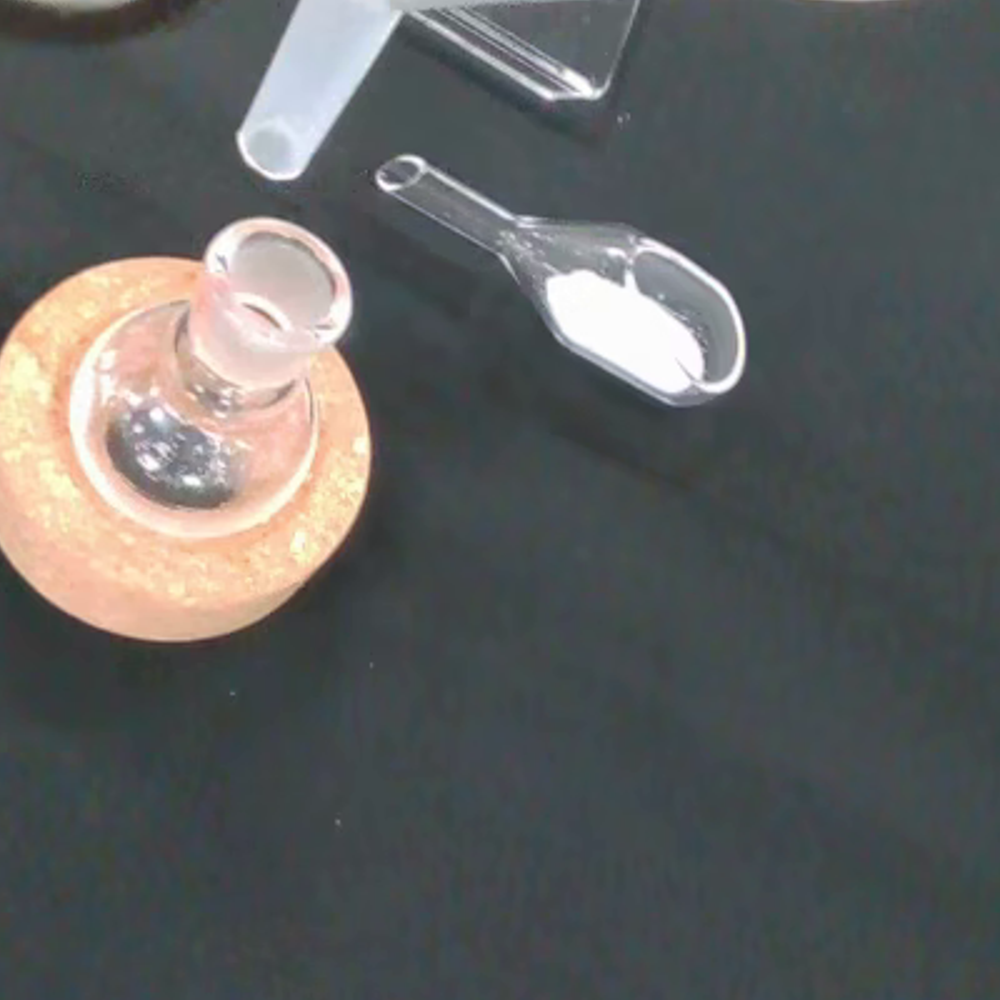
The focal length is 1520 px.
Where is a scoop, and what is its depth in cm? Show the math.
Pixel: (618, 296)
Edges: (388, 164), (741, 368)
Apparent span = √((741 − 388)² + (368 − 164)²) = 408 px
True span ≈ 10.7 cm
Distance = focal length × true span ÷ apparent span = 1520 × 10.7 ÷ 408 = 39.9 cm
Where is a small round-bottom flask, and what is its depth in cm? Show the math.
Pixel: (191, 391)
Edges: (96, 344), (314, 401)
Apparent span = √((314 − 96)² + (401 − 344)²) = 225 px
True span ≈ 4.5 cm
Distance = focal length × true span ÷ apparent span = 1520 × 4.5 ÷ 225 = 30.4 cm
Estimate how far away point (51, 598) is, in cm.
32.6
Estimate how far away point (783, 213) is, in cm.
45.6
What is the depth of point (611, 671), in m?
0.382
